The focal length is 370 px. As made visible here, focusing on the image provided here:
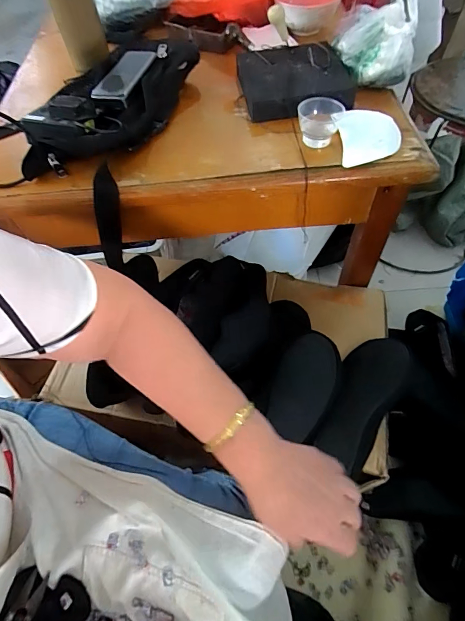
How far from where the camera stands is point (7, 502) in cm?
34.6

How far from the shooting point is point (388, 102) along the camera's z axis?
1.669 feet

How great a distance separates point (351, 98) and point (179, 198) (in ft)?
0.910

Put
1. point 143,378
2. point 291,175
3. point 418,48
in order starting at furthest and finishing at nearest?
point 418,48 → point 291,175 → point 143,378

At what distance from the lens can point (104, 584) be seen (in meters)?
0.385

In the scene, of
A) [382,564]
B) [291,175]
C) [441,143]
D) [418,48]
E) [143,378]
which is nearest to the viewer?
[143,378]

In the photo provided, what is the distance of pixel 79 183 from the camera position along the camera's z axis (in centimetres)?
45.7

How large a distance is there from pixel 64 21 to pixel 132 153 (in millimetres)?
305

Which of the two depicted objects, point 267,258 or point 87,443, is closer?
point 87,443

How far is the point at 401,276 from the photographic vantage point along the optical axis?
1.026 m

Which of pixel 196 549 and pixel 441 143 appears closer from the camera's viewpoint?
pixel 196 549

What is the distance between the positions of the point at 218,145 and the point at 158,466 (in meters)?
0.406

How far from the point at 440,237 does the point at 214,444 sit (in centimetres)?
97.3

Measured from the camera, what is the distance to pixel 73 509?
39.8 cm

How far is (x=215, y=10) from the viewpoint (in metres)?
0.583

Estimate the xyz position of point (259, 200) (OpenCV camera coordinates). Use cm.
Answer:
(3.6, -14.6, 47.1)

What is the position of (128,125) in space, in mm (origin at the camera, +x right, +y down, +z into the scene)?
(-135, -243, 458)

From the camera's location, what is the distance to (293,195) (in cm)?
46.5

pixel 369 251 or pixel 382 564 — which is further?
pixel 382 564

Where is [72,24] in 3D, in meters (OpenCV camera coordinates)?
(-0.259, -0.462, 0.551)

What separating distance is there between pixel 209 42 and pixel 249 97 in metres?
0.219

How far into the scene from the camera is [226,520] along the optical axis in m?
0.386

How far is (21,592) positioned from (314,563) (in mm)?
549
